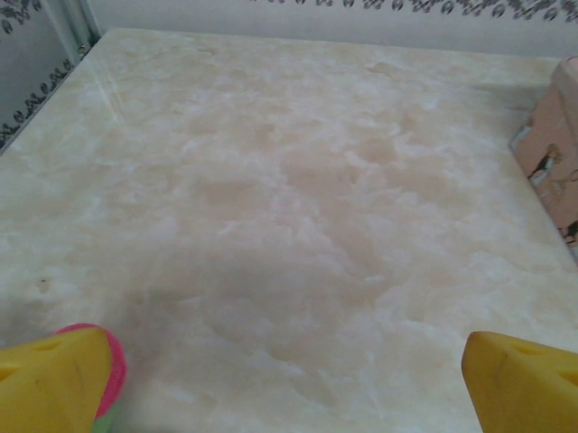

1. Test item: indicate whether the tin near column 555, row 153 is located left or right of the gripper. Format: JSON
{"value": "right"}
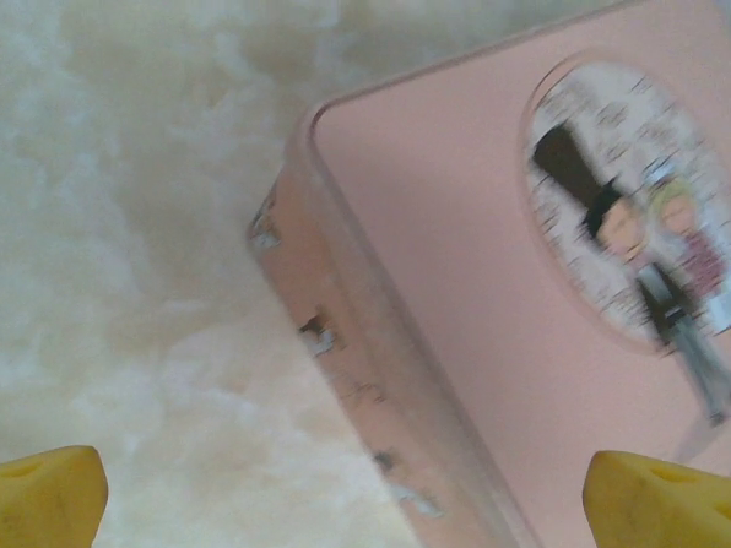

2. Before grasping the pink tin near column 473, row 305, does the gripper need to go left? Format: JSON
{"value": false}
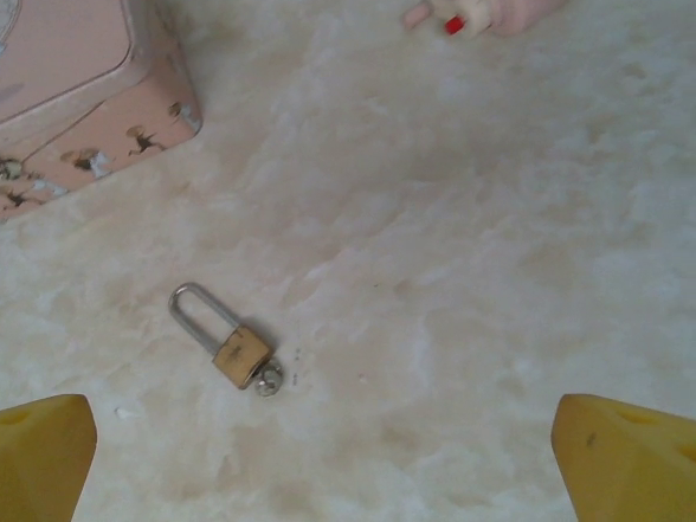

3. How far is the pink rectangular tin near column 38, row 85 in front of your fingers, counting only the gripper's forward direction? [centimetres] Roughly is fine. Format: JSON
{"value_cm": 21}
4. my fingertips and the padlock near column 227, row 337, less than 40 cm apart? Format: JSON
{"value": true}
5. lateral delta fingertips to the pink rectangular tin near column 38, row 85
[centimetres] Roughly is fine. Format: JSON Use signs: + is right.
{"right_cm": -16}
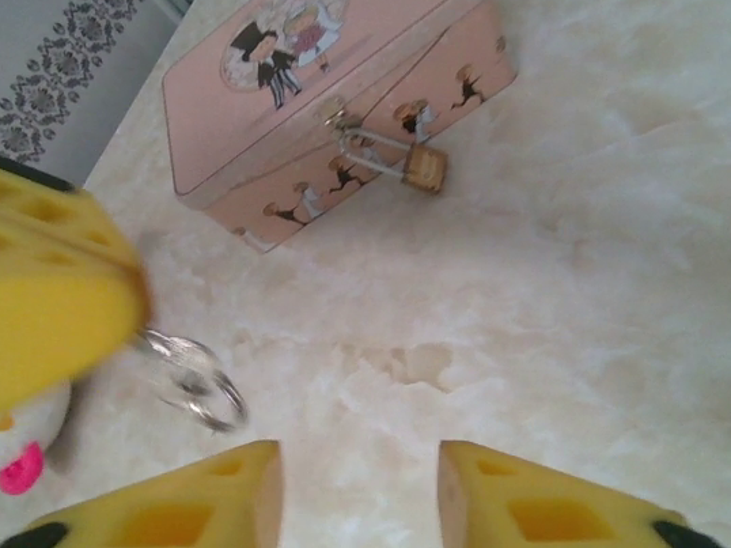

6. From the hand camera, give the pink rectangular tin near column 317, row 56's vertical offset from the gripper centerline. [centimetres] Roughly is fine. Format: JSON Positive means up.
{"up_cm": 4}
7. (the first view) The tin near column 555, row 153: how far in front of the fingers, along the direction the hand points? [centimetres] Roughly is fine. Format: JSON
{"value_cm": 21}
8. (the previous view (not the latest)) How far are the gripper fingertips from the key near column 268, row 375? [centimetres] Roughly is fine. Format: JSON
{"value_cm": 19}
